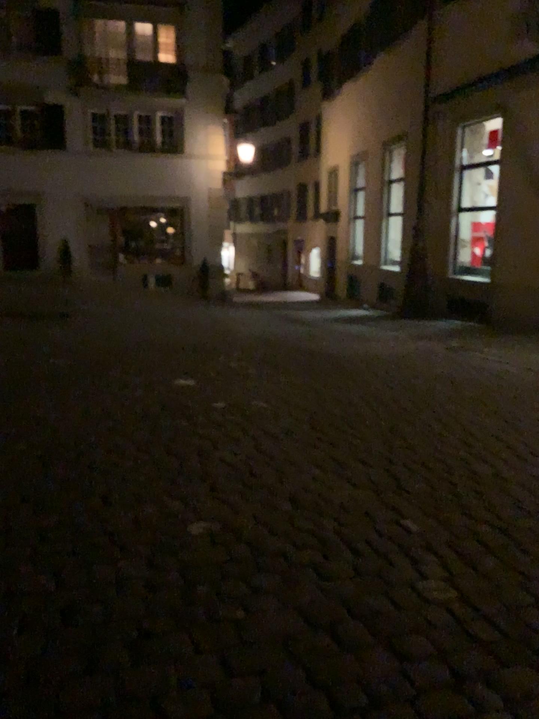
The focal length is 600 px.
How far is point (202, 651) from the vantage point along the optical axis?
6.51 ft

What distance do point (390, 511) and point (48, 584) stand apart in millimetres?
1646

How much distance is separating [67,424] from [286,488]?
1.82 m

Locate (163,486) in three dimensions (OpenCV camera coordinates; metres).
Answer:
(-0.57, 0.73, 3.28)

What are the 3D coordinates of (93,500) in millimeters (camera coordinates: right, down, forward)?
(-893, 753, 3064)

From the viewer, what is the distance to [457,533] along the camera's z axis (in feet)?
9.38

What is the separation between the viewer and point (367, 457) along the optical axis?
3842mm

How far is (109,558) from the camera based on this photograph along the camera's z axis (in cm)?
251

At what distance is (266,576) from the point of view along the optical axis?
2.43m

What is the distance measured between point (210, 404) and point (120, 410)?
0.71 metres

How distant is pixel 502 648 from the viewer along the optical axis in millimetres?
2039

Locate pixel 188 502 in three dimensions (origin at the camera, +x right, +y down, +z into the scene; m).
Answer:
(-0.41, 0.77, 3.08)

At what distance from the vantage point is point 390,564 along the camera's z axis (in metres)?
2.56

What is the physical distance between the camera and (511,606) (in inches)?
90.1

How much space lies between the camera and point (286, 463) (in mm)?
3695
